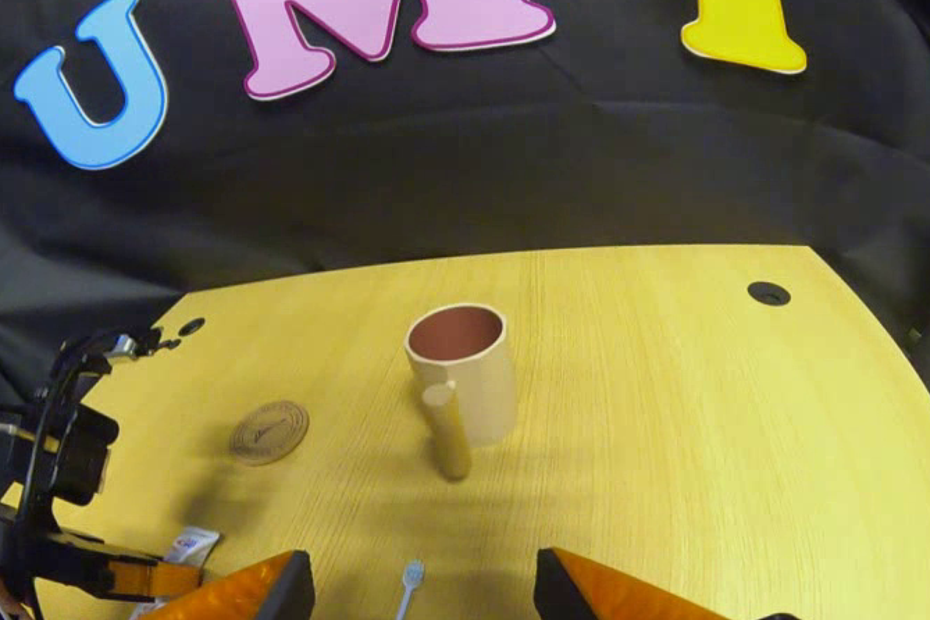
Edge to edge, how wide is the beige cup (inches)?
2.6 in.

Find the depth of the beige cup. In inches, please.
14.3 in.

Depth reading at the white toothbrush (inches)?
10.9 in.

